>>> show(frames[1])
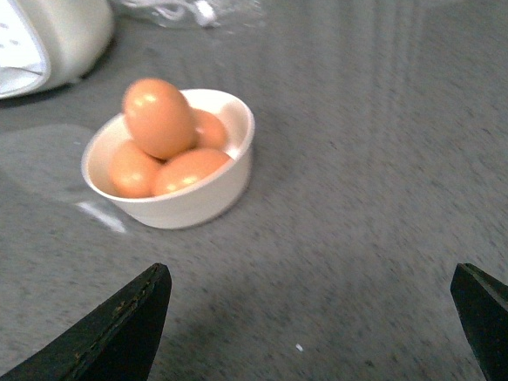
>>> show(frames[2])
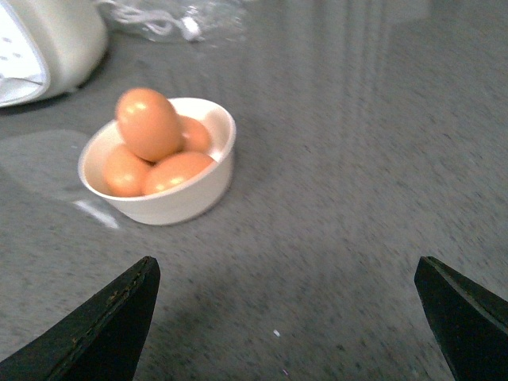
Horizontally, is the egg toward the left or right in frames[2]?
Left

